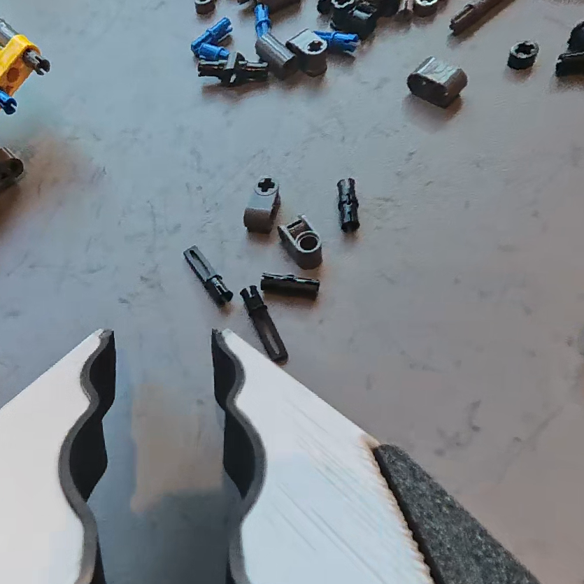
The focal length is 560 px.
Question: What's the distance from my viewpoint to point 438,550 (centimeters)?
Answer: 7.8cm

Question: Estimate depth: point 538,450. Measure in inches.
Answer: 5.6in

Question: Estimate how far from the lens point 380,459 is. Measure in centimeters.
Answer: 9.6cm

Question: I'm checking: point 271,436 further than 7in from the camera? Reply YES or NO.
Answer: NO

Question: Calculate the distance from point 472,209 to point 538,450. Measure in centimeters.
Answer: 7.0cm

